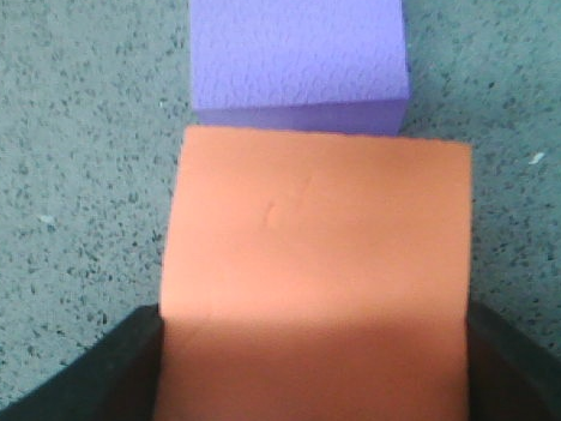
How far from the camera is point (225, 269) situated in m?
0.11

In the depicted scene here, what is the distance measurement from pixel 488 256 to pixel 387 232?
11.2cm

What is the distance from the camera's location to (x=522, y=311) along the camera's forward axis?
0.20m

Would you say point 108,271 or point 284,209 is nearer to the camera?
point 284,209

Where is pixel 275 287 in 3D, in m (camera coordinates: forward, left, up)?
(0.108, 0.001, -0.014)

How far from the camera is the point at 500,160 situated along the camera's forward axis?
0.21 meters

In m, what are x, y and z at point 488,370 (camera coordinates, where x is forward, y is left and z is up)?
(0.095, -0.034, -0.026)

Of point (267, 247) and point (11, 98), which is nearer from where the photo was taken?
point (267, 247)

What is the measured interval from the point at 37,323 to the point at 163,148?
7.8 cm

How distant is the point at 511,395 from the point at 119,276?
0.16 m

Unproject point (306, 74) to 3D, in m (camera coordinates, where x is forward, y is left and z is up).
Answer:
(0.163, -0.007, 0.038)

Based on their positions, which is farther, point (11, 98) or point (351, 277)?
point (11, 98)

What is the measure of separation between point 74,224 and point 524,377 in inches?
7.11

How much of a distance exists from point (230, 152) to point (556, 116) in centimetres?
15.2

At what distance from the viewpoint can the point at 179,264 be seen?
111 mm

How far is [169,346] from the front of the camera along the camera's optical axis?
10.7 cm

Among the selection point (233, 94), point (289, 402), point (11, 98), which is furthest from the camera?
point (11, 98)

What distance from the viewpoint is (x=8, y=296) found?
0.22 meters

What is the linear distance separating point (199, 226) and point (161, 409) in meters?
0.03

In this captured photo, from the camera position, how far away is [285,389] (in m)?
0.10

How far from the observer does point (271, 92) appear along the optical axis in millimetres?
163

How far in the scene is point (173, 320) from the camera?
0.11m

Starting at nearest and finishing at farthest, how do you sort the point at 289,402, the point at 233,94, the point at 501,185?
the point at 289,402
the point at 233,94
the point at 501,185
